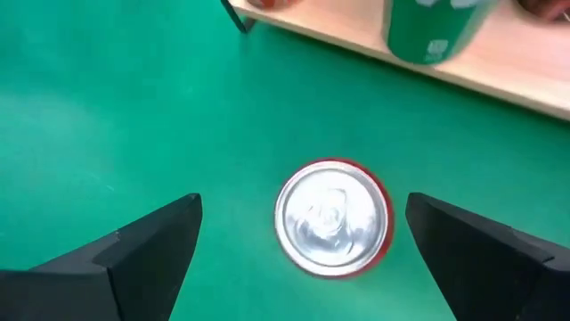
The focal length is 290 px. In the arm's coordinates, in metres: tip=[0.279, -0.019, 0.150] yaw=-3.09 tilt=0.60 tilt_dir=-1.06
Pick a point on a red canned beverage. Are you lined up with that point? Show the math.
Red canned beverage: pixel (333, 218)
Spot straight below the gripper: (325, 209)
Error right in the image: about 0.004 m
Error up in the image: about -0.004 m
Image right, in the arm's axes = (cos(yaw), sin(yaw)) = (cos(-3.09), sin(-3.09)) = (-0.999, -0.052)
Image up, in the arm's axes = (-sin(yaw), cos(yaw)) = (0.052, -0.999)
Move = error right * image right + error up * image up = 0.004 * (-0.999, -0.052) + (-0.004) * (0.052, -0.999) = (-0.004, 0.004) m
New position = tip + move = (0.279, -0.019) + (-0.004, 0.004) = (0.275, -0.015) m
Length of the move = sqrt((-0.004)^2 + 0.004^2) = 0.006 m
Lined up (within 0.02 m)? 0.006 < 0.02, so yes
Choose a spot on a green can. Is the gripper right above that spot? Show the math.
Green can: pixel (435, 31)
Spot straight below the gripper: (325, 209)
Error right in the image: about 0.065 m
Error up in the image: about 0.108 m
Image right, in the arm's axes = (cos(yaw), sin(yaw)) = (cos(-3.09), sin(-3.09)) = (-0.999, -0.052)
Image up, in the arm's axes = (-sin(yaw), cos(yaw)) = (0.052, -0.999)
Move = error right * image right + error up * image up = 0.065 * (-0.999, -0.052) + 0.108 * (0.052, -0.999) = (-0.059, -0.111) m
New position = tip + move = (0.279, -0.019) + (-0.059, -0.111) = (0.220, -0.130) m
Length of the move = sqrt((-0.059)^2 + (-0.111)^2) = 0.126 m
Lined up (within 0.02 m)? 0.126 >= 0.02, so no
